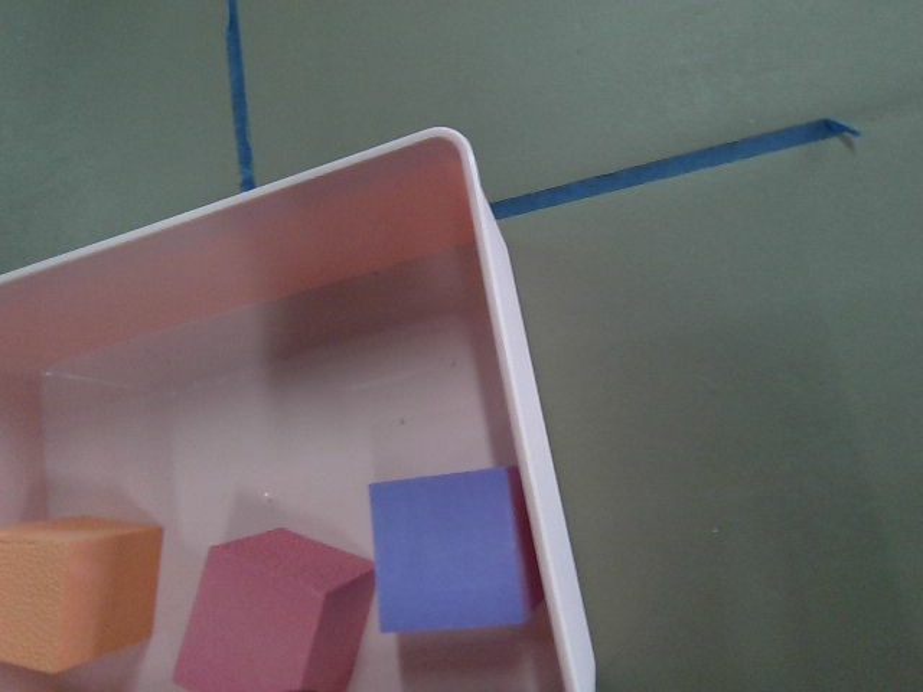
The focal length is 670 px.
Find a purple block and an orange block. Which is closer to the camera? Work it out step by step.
Purple block: at (456, 568), depth: about 26.9 cm
Orange block: at (78, 577), depth: about 32.7 cm
Compare the depths: 26.9 < 32.7
Closer to the camera: purple block
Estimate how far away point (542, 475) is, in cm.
27.1
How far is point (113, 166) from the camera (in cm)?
42.9
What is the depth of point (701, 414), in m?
0.313
